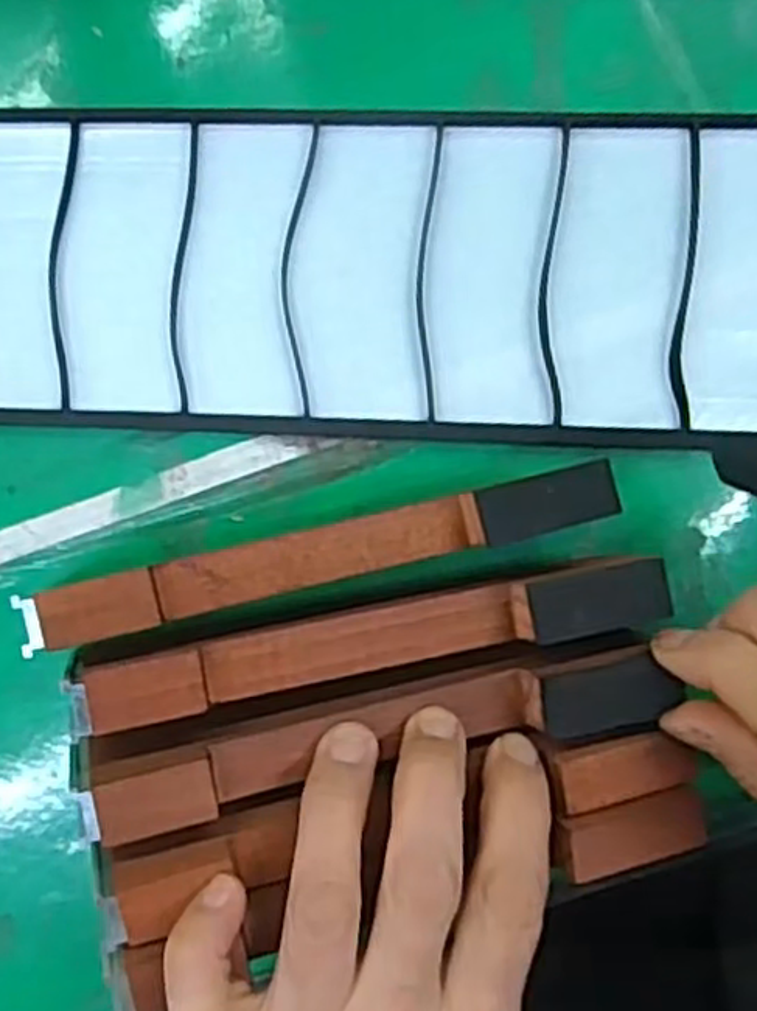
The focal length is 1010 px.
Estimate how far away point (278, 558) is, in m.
0.244
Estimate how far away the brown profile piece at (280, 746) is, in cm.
24.9
